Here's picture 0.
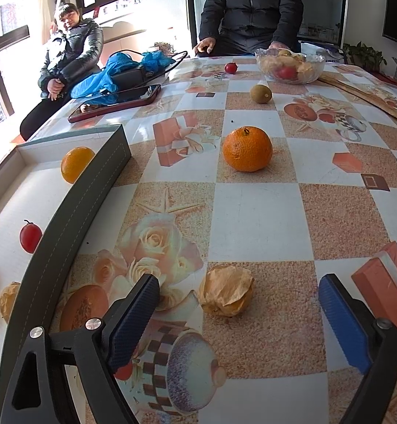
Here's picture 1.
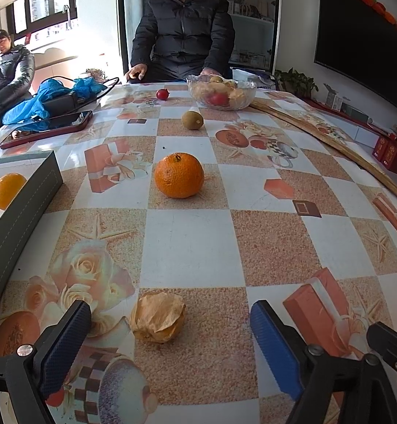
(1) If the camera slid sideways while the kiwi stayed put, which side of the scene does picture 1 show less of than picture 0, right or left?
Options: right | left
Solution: left
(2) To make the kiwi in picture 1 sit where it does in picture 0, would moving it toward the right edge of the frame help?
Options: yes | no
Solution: yes
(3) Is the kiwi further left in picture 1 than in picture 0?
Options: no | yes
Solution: yes
